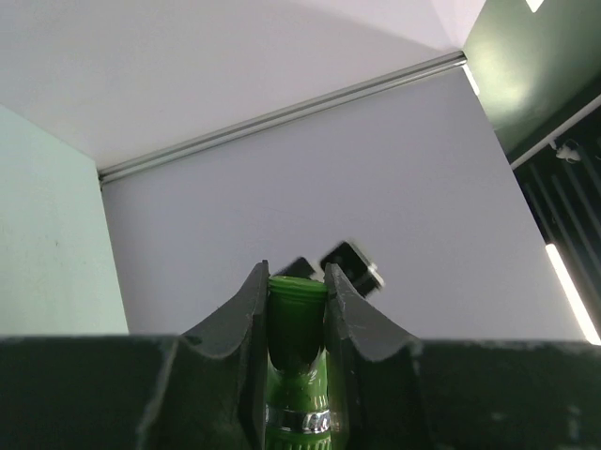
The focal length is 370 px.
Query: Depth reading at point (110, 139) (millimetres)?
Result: about 802 millimetres
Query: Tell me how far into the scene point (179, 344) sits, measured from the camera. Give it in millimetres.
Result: about 38 millimetres
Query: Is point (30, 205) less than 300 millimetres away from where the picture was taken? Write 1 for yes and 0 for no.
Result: 0
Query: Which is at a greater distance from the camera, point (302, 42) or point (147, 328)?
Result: point (147, 328)
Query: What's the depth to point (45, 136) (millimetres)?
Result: about 704 millimetres
